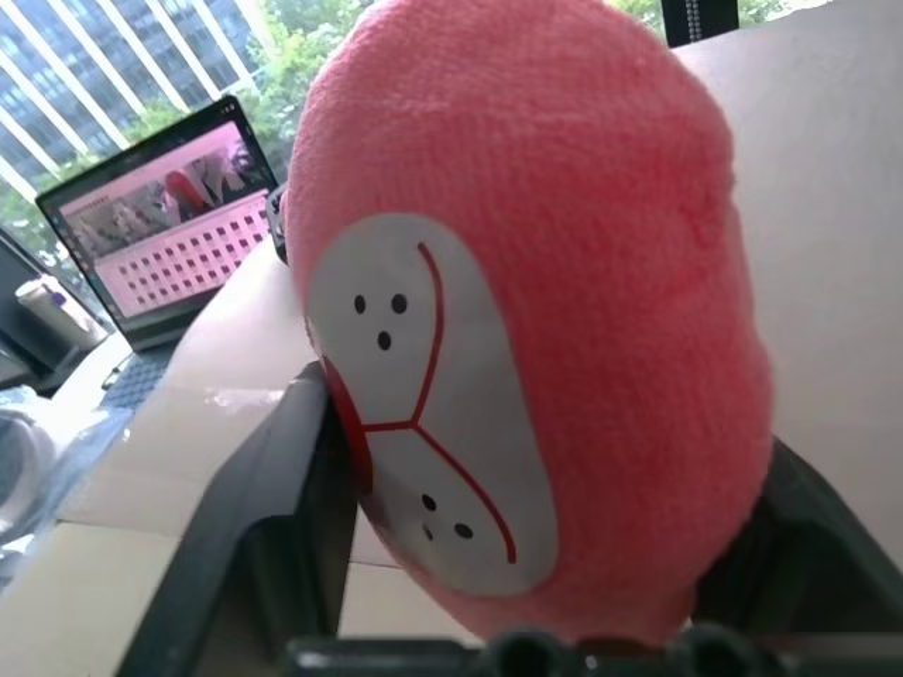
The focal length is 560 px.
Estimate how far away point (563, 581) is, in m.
0.066
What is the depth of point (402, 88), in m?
0.063
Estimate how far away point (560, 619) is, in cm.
7.1
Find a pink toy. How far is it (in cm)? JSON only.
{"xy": [536, 312], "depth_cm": 5.6}
